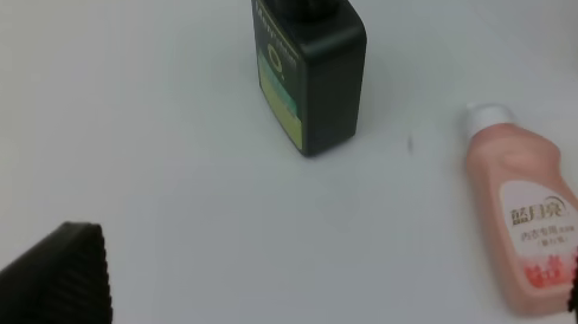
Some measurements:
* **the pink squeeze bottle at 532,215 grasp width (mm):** 49
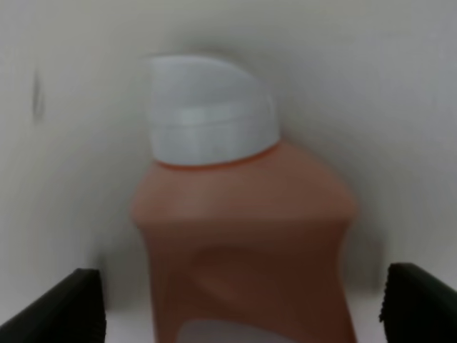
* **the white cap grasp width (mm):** 32
